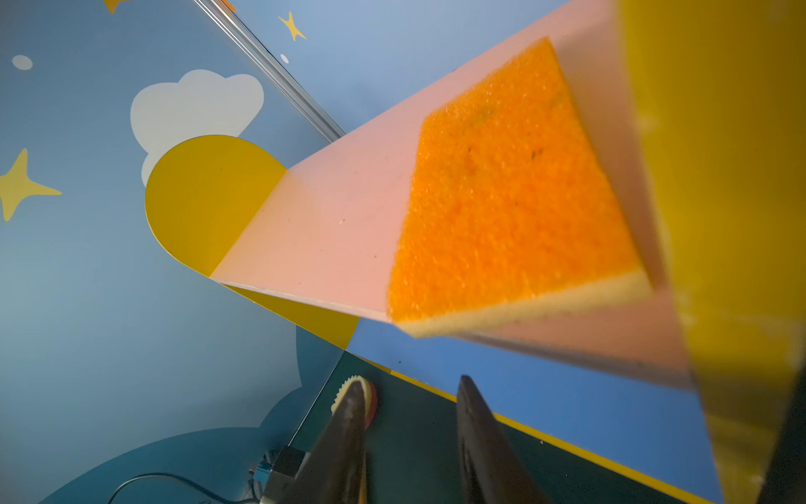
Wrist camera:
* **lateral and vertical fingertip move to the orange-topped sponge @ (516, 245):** Right by 3.0 cm and up by 5.1 cm
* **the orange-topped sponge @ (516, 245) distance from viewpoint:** 7.4 cm
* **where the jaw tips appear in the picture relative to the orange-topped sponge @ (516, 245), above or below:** Below
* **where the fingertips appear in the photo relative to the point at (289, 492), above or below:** Above
